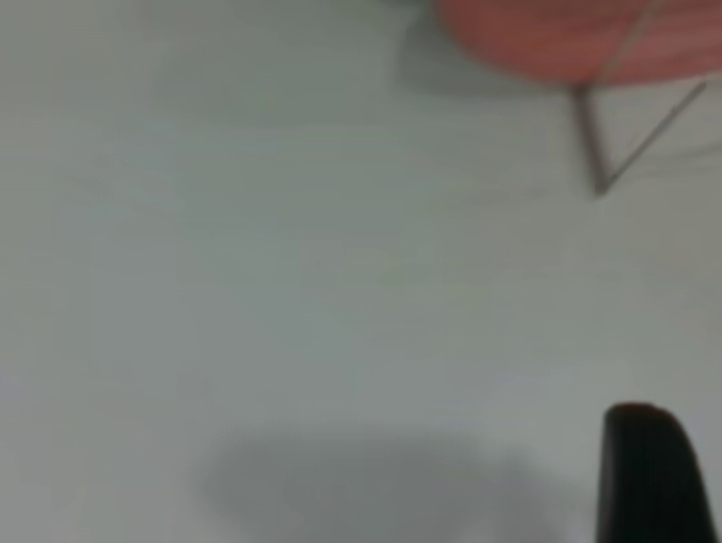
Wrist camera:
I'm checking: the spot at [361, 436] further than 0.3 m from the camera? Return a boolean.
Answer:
true
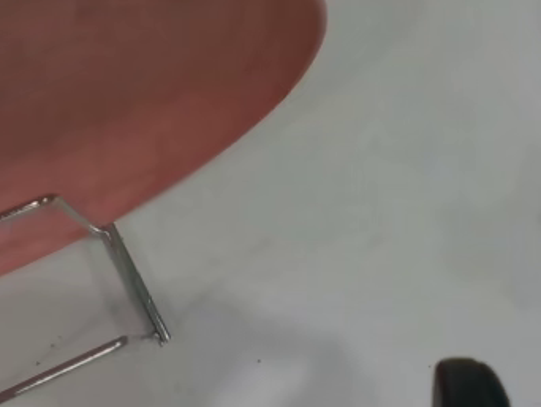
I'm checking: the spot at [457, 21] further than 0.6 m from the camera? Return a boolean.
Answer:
false
